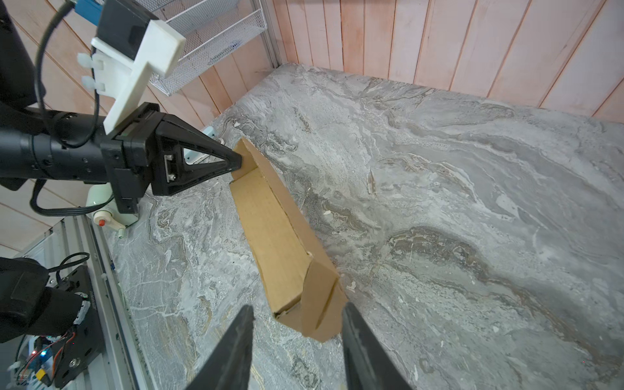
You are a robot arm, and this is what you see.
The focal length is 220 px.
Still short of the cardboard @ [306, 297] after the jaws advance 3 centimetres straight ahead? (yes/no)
yes

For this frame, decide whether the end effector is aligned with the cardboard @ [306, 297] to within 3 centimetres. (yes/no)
no

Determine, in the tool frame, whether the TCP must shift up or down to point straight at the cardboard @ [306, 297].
down

